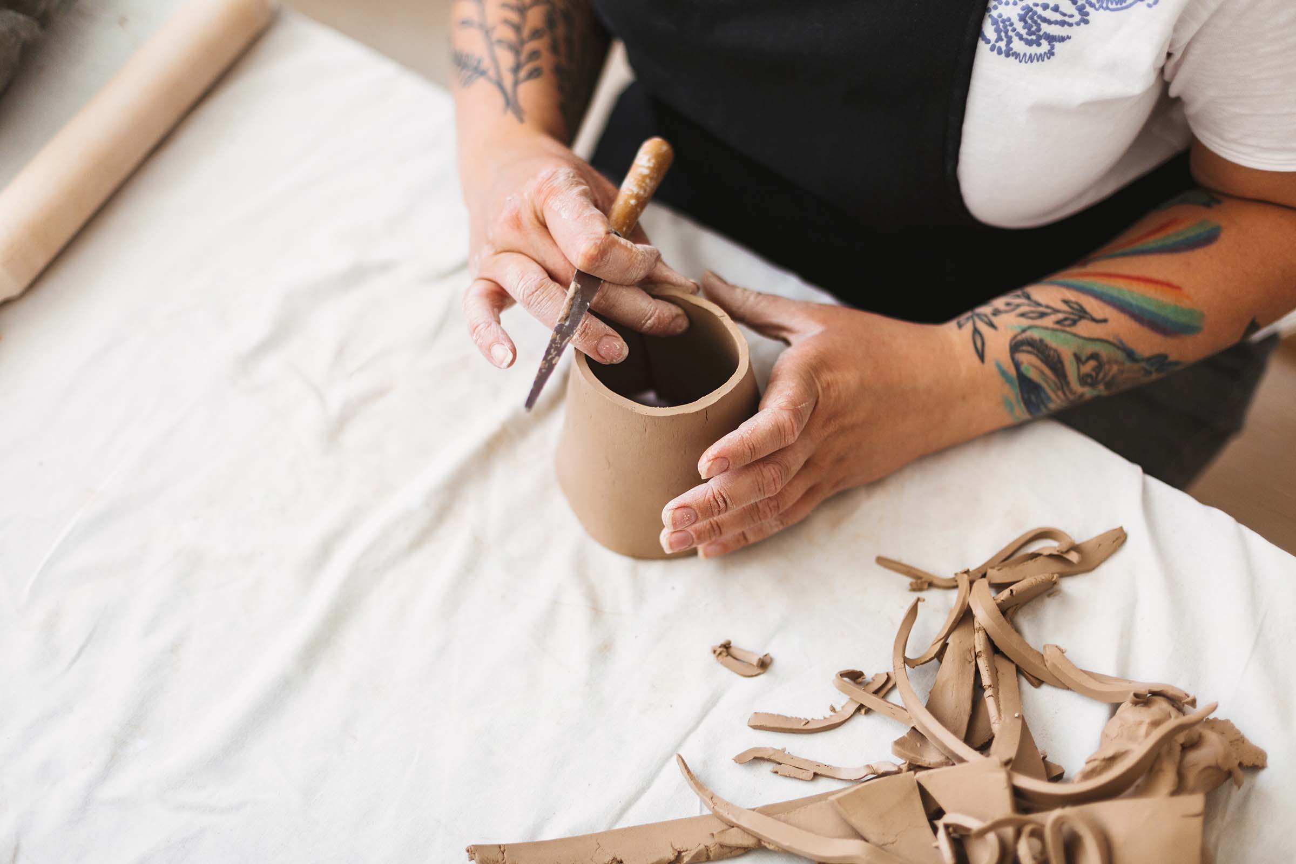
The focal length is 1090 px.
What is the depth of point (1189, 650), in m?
0.56
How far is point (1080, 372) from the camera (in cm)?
61.6
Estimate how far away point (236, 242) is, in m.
0.71
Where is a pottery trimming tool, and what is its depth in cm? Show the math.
Pixel: (620, 224)
Endpoints: (526, 408), (661, 139)
Span in the image = sqrt((661 - 526)^2 + (408 - 139)^2) = 301 px
Actual span: about 16.0 cm
Distance = focal length * actual span / span in the image = 1090 * 16.0 / 301 = 57.9 cm
